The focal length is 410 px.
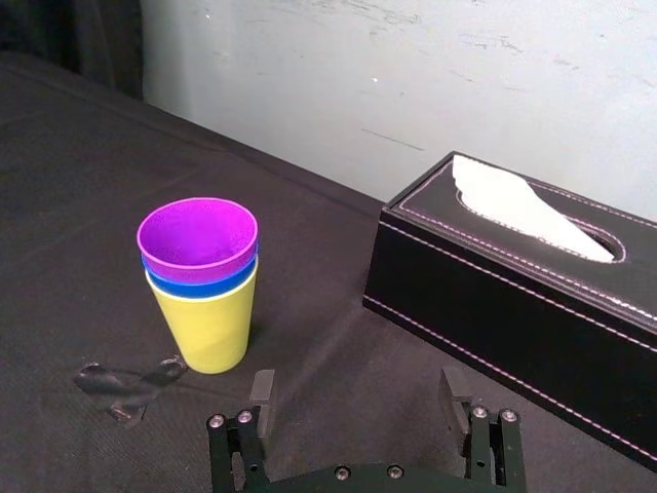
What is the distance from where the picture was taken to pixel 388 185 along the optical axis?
744 millimetres

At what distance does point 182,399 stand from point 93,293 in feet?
0.416

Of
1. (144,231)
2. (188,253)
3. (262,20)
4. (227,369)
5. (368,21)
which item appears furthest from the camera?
(262,20)

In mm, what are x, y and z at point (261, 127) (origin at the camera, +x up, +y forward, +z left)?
(268, 865, 153)

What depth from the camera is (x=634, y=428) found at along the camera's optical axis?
23.8 cm

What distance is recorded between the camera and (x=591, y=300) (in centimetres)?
21.9

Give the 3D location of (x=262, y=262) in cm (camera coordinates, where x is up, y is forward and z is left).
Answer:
(-0.8, 36.2, 6.3)

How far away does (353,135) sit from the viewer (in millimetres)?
736

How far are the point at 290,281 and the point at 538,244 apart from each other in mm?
192

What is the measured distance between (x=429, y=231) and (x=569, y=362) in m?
0.114

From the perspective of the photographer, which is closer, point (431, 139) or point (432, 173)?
point (432, 173)

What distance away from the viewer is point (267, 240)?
15.17 inches

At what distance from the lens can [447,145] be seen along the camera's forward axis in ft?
2.103

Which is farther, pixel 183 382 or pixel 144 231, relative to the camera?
pixel 183 382

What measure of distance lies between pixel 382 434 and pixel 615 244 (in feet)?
0.638

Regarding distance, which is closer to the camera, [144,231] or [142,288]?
[144,231]

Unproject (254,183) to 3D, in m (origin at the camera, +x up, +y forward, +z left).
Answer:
(0.079, 0.461, 0.089)

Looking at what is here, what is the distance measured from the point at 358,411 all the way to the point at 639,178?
492 mm

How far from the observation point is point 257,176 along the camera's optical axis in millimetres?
473

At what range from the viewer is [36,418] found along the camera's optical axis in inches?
9.40

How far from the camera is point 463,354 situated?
29.1 cm

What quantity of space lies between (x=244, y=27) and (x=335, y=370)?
28.35 inches

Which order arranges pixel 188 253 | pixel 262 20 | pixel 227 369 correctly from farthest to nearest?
pixel 262 20 → pixel 227 369 → pixel 188 253
